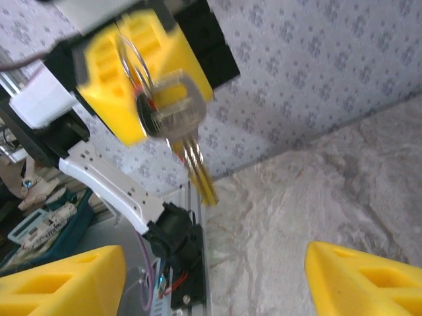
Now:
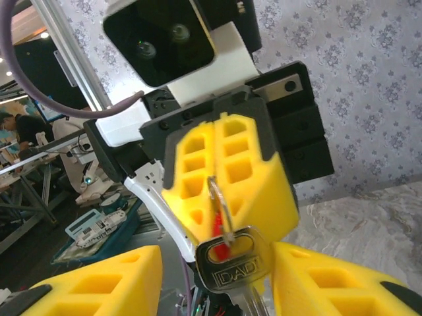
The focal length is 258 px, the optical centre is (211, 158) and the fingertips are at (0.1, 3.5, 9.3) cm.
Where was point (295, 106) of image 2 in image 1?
[194, 16]
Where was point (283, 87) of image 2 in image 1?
[180, 1]
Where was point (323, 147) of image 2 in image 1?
[225, 51]
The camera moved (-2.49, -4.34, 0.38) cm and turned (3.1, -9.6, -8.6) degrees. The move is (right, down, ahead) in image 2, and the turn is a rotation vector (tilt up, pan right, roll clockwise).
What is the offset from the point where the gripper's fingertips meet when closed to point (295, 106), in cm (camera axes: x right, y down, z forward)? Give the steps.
In image 1: (194, 16)
Lens distortion: small
With the camera's turn undone = (194, 16) rotated by (-3.1, 9.6, 8.6) degrees = (257, 35)
Parallax in y = 35 - 106 = -71 px
Pixels from centre = 35 - 158 = -123 px
Depth = (focal length * move down - pixels from centre * move ahead) / parallax = (258 * (-4.34) - (-123) * 0.38) / (-71) = (-1119.72 - (-46.74)) / (-71) = -1072.98 / (-71) = 15.1 cm
Right of the camera = (x - centre x) * depth / focal length = (295 - 211) * 15.1 / 258 = 4.9 cm
Down from the camera = (y - centre y) * depth / focal length = (106 - 158) * 15.1 / 258 = -3.0 cm
From the fingertips = (right, down, depth) - fingertips = (4.9, -3.0, 15.1) - (0.1, 3.5, 9.3) = (4.8, -6.5, 5.8) cm
Between the fingers? no
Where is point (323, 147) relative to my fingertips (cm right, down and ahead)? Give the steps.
In image 1: (225, 51)
Lens distortion: small
With the camera's turn undone = (225, 51) rotated by (-3.1, 9.6, 8.6) degrees = (283, 71)
Parallax in y = 71 - 147 = -76 px
Pixels from centre = 71 - 158 = -87 px
Depth = (focal length * move down - pixels from centre * move ahead) / parallax = (258 * (-4.34) - (-87) * 0.38) / (-76) = (-1119.72 - (-33.06)) / (-76) = -1086.66 / (-76) = 14.3 cm
Right of the camera = (x - centre x) * depth / focal length = (323 - 211) * 14.3 / 258 = 6.2 cm
Down from the camera = (y - centre y) * depth / focal length = (147 - 158) * 14.3 / 258 = -0.6 cm
From the fingertips = (right, down, depth) - fingertips = (6.2, -0.6, 14.3) - (0.1, 3.5, 9.3) = (6.1, -4.1, 5.0) cm
Between the fingers? no
